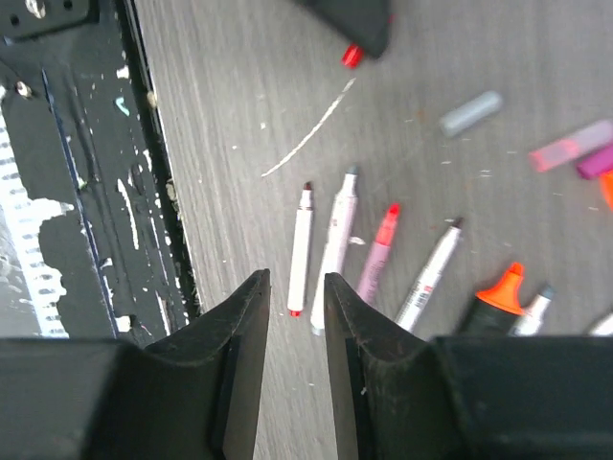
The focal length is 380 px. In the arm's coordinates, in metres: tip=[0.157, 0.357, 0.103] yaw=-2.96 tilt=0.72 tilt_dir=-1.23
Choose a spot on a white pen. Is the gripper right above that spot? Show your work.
White pen: pixel (299, 268)
Where the gripper would land: (318, 237)
Error right in the image ≈ -0.012 m
Error up in the image ≈ -0.020 m
Image right, in the arm's axes = (cos(yaw), sin(yaw)) = (cos(-2.96), sin(-2.96)) = (-0.984, -0.181)
Image up, in the arm's axes = (-sin(yaw), cos(yaw)) = (0.181, -0.984)
Move = error right × image right + error up × image up = -0.012 × (-0.984, -0.181) + (-0.020) × (0.181, -0.984) = (0.008, 0.022) m
Target = tip + move = (0.157, 0.357) + (0.008, 0.022) = (0.165, 0.379) m
Length of the move = √(0.008² + 0.022²) = 0.023 m
Lined up (within 0.02 m)? 0.023 ≥ 0.02, so no
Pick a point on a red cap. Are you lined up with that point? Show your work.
Red cap: pixel (386, 232)
Where the gripper would land: (318, 237)
Error right in the image ≈ 0.042 m
Error up in the image ≈ 0.006 m
Image right, in the arm's axes = (cos(yaw), sin(yaw)) = (cos(-2.96), sin(-2.96)) = (-0.984, -0.181)
Image up, in the arm's axes = (-sin(yaw), cos(yaw)) = (0.181, -0.984)
Move = error right × image right + error up × image up = 0.042 × (-0.984, -0.181) + 0.006 × (0.181, -0.984) = (-0.040, -0.014) m
Target = tip + move = (0.157, 0.357) + (-0.040, -0.014) = (0.117, 0.343) m
Length of the move = √((-0.040)² + (-0.014)²) = 0.042 m
Lined up (within 0.02 m)? 0.042 ≥ 0.02, so no
